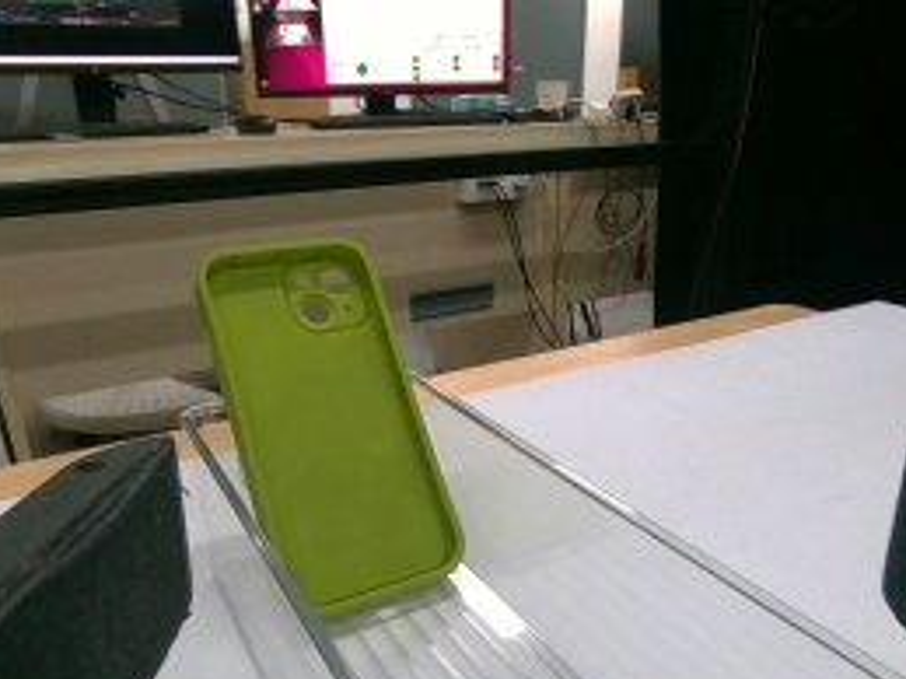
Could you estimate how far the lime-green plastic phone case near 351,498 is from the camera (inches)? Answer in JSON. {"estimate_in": 12.0}
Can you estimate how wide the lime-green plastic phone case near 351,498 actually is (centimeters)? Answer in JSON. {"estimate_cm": 7.4}
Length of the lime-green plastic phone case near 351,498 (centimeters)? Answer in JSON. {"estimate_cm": 15.2}
